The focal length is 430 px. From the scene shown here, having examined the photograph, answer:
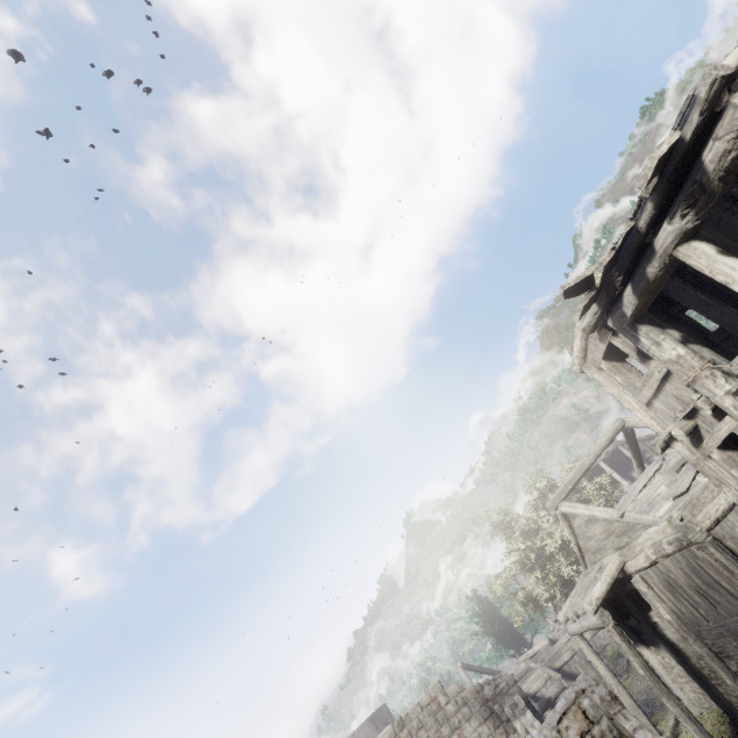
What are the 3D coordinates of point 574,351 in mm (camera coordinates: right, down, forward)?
(5252, -453, 11001)

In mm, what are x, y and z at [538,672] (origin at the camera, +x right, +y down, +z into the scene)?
(11440, 20301, 29061)

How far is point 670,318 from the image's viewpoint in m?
11.5

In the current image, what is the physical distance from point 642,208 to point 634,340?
2901 millimetres

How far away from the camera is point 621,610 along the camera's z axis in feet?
60.6

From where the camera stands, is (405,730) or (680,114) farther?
(405,730)

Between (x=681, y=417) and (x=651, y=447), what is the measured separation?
1282mm

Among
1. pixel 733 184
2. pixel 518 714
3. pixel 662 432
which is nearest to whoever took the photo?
pixel 733 184

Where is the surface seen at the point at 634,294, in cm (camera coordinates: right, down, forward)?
(511, -144, 828)

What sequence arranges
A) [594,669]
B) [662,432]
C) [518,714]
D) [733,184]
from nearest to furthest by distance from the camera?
[733,184] < [662,432] < [518,714] < [594,669]

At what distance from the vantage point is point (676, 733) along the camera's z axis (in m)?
17.2

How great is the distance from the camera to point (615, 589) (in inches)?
678

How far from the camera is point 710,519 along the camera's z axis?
39.7 ft

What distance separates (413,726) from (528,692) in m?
15.6

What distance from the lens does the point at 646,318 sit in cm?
893

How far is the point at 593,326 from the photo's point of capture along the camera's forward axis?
9.52 meters

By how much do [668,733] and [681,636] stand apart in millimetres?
6931

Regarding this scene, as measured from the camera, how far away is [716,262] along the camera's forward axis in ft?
22.2

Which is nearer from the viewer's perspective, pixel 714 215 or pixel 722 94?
pixel 722 94

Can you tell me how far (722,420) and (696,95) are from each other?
5923 millimetres

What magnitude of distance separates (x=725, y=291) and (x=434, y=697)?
1831 centimetres

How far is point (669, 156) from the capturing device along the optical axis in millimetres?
6213

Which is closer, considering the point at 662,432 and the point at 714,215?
the point at 714,215
